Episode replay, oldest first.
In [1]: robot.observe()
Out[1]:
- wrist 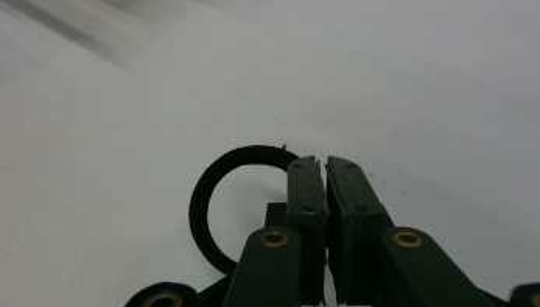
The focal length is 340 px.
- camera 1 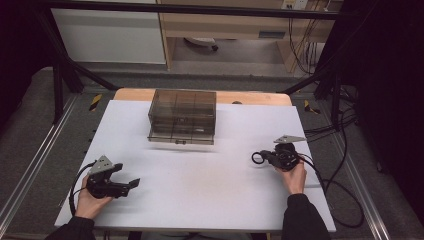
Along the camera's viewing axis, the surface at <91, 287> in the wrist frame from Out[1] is 13.4 centimetres out.
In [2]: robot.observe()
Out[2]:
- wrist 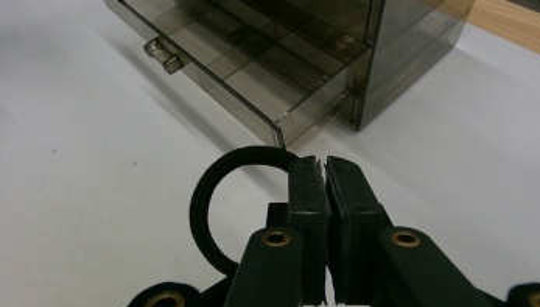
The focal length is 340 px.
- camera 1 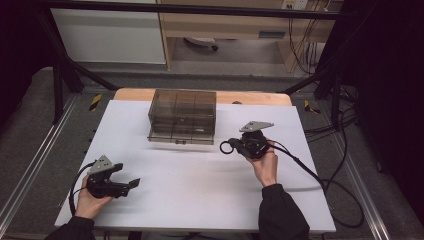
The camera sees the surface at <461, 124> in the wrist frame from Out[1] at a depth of 14.3 centimetres.
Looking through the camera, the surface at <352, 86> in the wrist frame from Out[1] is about 16.4 centimetres away.
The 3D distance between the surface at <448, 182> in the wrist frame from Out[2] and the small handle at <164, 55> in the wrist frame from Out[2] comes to 20.5 centimetres.
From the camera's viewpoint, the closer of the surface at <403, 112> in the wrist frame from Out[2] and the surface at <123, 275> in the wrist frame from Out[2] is the surface at <123, 275> in the wrist frame from Out[2].
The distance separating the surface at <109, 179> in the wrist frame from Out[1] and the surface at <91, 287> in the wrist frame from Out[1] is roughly 4.7 centimetres.
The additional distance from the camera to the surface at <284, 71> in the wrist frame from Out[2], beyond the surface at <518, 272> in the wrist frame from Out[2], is 9.9 centimetres.
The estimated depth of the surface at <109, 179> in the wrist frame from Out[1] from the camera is 15.9 centimetres.
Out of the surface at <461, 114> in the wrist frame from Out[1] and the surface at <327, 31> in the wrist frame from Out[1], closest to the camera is the surface at <461, 114> in the wrist frame from Out[1].
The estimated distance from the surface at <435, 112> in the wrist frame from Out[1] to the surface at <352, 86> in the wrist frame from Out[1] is 4.0 centimetres.
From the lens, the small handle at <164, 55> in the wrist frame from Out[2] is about 23.1 centimetres away.
